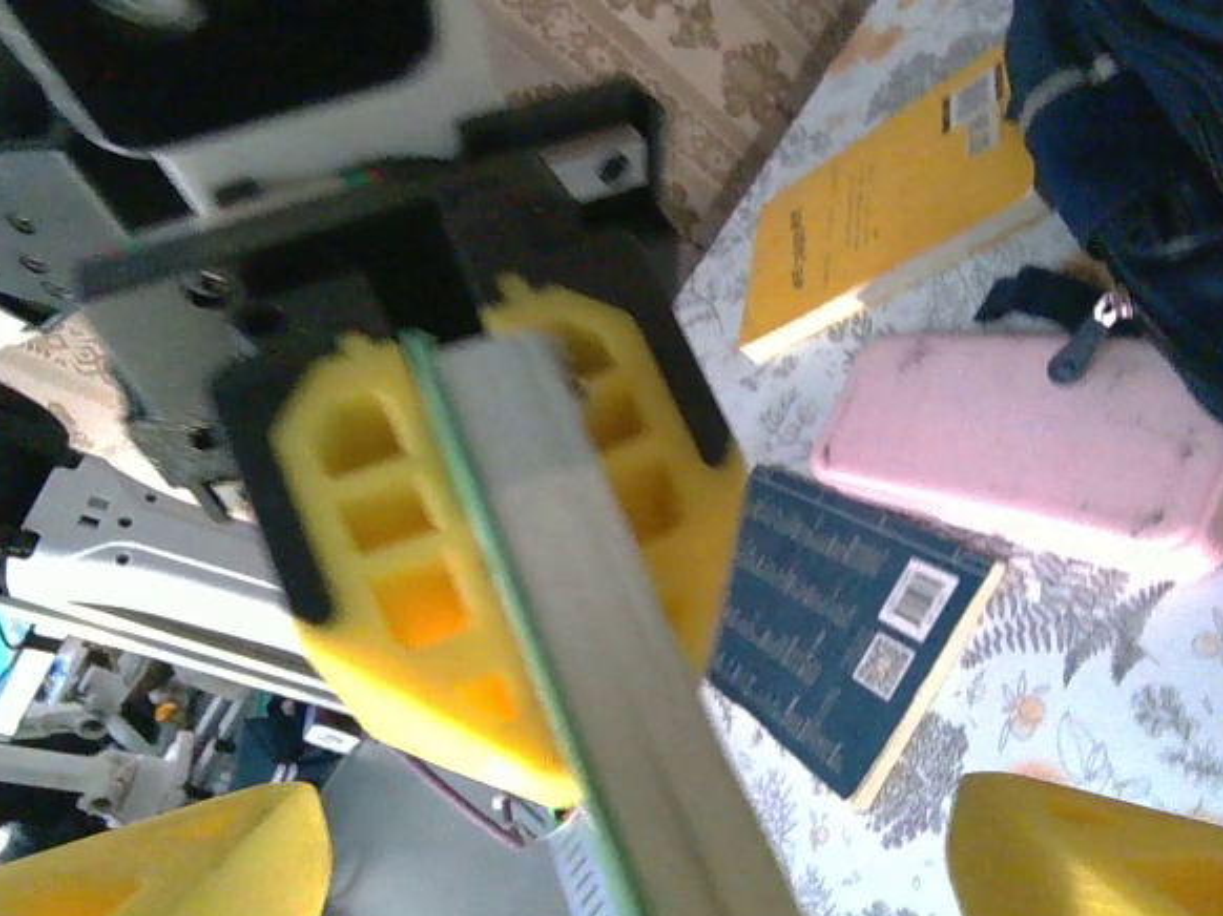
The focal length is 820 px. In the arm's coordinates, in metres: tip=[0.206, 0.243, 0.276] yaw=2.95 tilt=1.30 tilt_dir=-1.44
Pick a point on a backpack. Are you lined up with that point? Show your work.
Backpack: at (1152, 106)
Where the gripper would land if lowered straight down: right of the picture
Error right in the picture ≈ 0.106 m (as if seen from straight overhead; perspective puts the point's pixel left of the landing spot)
Error up in the picture ≈ 0.303 m
Picture right, in the arm's axes = (cos(yaw), sin(yaw)) = (cos(2.95), sin(2.95)) = (-0.982, 0.190)
Picture up, in the arm's axes = (-sin(yaw), cos(yaw)) = (-0.190, -0.982)
Move = error right × picture right + error up × picture up = 0.106 × (-0.982, 0.190) + 0.303 × (-0.190, -0.982) = (-0.162, -0.277) m
Goal = tip + move = (0.206, 0.243) + (-0.162, -0.277) = (0.044, -0.034) m
Length of the move = √((-0.162)² + (-0.277)²) = 0.321 m
Lined up (within 0.02 m)? 0.321 ≥ 0.02, so no
